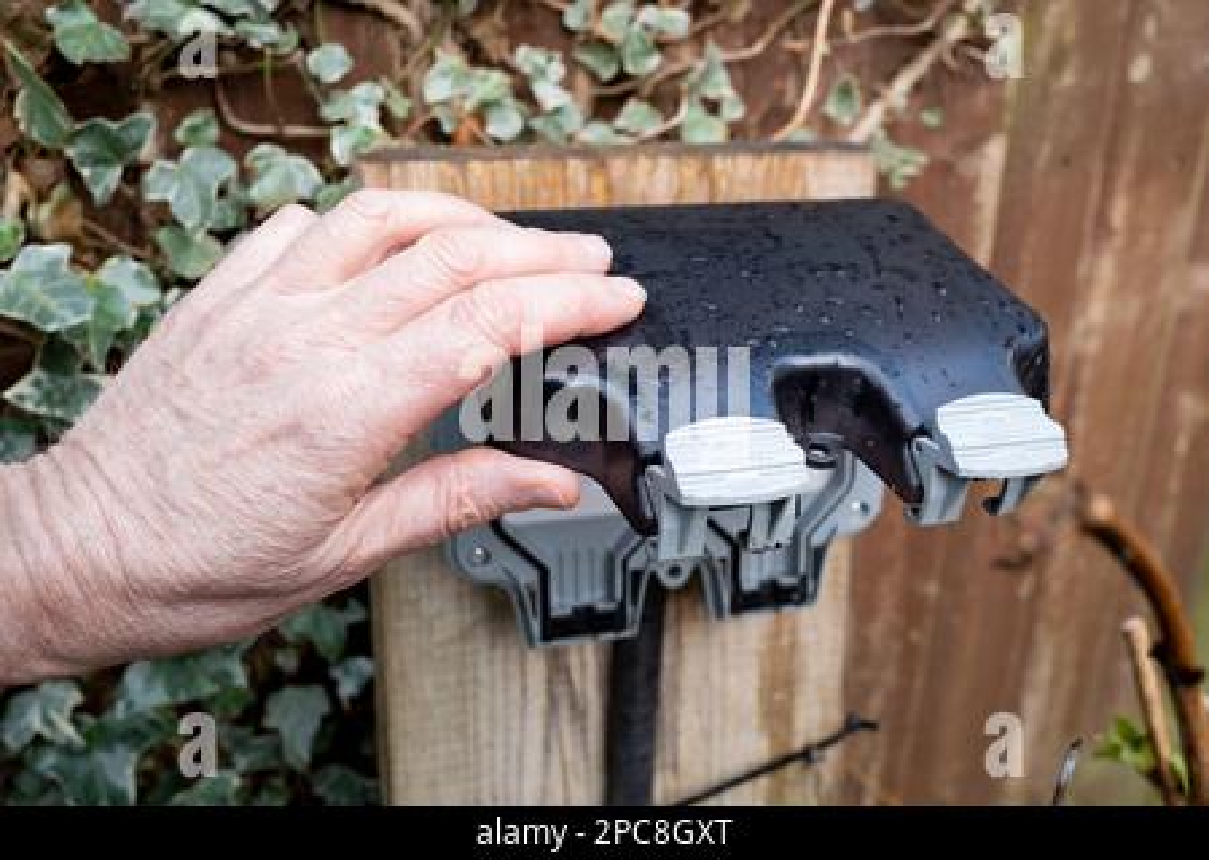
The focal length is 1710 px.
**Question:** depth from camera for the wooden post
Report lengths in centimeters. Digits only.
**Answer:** 60.2

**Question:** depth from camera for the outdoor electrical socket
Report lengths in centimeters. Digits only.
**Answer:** 42.8

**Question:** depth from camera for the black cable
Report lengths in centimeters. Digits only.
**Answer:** 59.5

